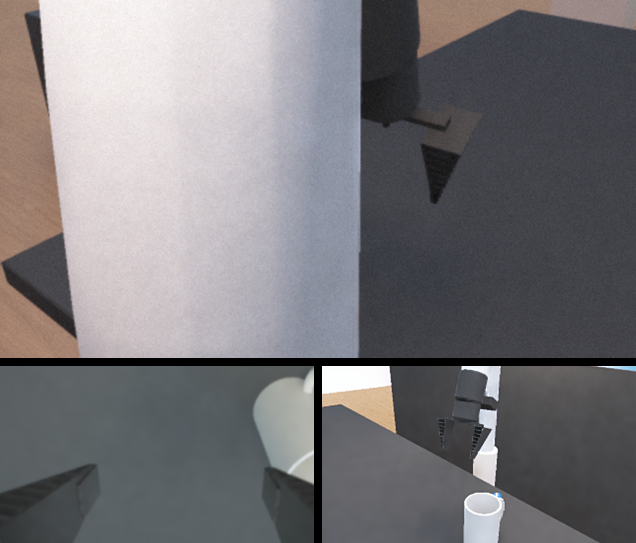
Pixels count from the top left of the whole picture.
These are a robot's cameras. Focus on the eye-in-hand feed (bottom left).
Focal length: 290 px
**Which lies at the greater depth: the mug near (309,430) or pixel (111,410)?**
pixel (111,410)

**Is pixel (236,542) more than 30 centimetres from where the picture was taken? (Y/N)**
Y

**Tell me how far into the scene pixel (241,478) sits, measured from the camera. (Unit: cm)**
~35.6 centimetres

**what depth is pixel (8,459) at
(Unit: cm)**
~36.0 centimetres

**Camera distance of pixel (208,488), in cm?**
~37.1 centimetres

